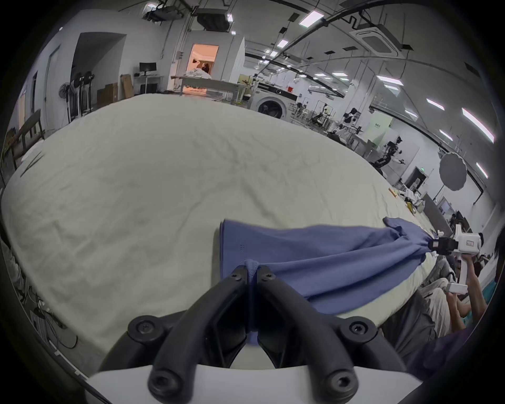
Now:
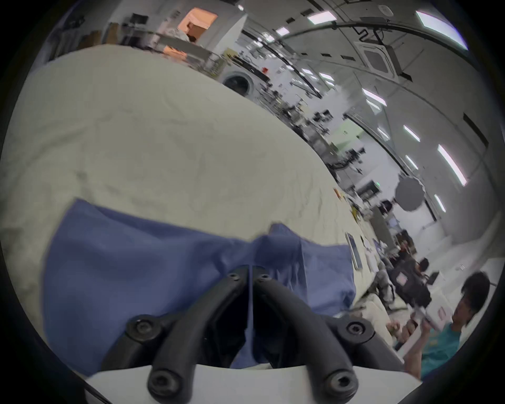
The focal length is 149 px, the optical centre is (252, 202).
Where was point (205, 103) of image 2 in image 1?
[282, 142]
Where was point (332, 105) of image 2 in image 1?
[356, 101]
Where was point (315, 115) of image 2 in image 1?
[344, 117]
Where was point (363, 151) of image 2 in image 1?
[399, 139]
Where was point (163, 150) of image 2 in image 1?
[296, 189]
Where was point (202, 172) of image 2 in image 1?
[323, 201]
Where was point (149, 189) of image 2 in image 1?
[308, 217]
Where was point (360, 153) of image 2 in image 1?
[398, 142]
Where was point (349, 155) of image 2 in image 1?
[388, 148]
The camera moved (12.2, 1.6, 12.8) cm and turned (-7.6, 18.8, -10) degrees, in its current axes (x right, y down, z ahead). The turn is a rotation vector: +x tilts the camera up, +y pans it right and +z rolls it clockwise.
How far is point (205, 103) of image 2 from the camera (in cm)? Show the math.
Match in image 1: (282, 142)
Lens distortion: too large to triangulate
Depth by eye ≈ 36.1 cm
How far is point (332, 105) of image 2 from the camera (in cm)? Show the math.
Match in image 1: (356, 101)
Lens distortion: too large to triangulate
Depth by eye ≈ 541.7 cm
